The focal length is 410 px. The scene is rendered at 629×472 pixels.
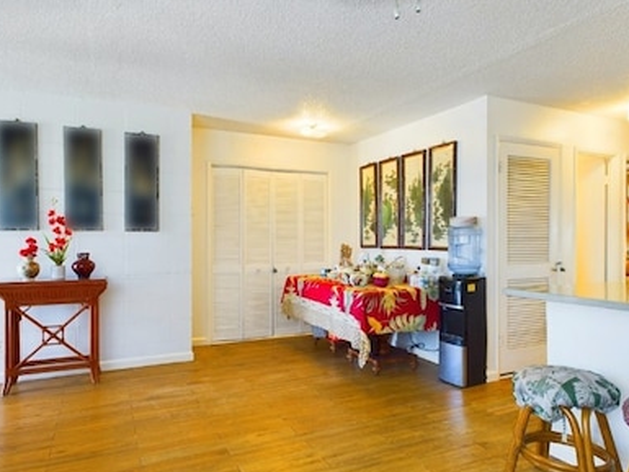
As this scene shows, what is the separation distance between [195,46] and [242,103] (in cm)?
125

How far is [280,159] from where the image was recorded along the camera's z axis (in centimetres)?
538

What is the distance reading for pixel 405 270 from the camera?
4.66 meters

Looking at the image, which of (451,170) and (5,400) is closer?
(5,400)

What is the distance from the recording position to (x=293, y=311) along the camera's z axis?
4.94m

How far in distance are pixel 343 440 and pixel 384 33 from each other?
2.60 metres

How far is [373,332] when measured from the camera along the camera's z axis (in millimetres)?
3712

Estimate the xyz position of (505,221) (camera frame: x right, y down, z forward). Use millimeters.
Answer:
(1776, -131, 4017)

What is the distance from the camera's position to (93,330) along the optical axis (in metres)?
3.56

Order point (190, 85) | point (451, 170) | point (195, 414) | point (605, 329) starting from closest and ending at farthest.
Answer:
point (605, 329) → point (195, 414) → point (190, 85) → point (451, 170)

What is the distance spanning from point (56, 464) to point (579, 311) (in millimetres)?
2964

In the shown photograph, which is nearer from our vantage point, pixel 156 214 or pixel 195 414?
pixel 195 414

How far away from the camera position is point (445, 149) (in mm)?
4365

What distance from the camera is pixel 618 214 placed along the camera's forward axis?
484cm

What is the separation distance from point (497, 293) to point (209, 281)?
3.14m

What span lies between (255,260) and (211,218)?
2.53 ft

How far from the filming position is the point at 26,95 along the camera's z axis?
3.69 metres

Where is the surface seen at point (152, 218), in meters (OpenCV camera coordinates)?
(-1.66, -0.18, 4.14)

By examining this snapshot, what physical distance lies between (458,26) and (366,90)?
119 cm

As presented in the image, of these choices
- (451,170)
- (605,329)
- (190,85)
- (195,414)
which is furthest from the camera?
(451,170)

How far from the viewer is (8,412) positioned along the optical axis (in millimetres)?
2886

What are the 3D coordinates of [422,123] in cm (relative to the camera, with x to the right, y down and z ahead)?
(117, -124, 471)

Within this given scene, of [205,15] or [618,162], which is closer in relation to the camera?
[205,15]
